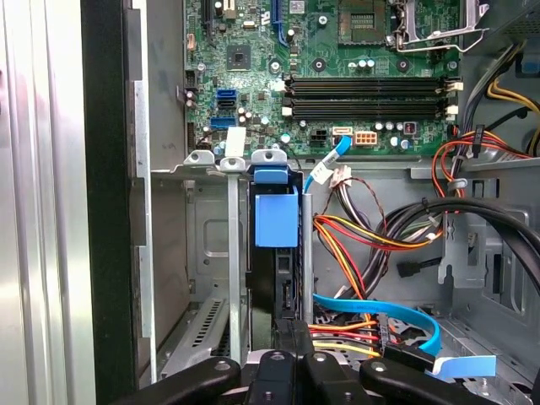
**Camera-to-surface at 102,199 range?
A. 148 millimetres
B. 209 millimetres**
A

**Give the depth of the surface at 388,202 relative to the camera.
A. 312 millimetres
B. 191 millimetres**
A

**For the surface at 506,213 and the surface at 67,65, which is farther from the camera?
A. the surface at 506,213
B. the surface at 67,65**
B

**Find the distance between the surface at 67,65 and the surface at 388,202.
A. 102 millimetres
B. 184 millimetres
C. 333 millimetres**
C

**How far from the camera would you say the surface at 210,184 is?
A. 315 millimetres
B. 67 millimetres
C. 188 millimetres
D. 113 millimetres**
A

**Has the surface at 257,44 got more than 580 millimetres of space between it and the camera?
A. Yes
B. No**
B

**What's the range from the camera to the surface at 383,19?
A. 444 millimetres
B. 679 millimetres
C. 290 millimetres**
C

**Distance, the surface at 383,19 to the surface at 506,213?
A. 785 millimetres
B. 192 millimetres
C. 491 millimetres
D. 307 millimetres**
B

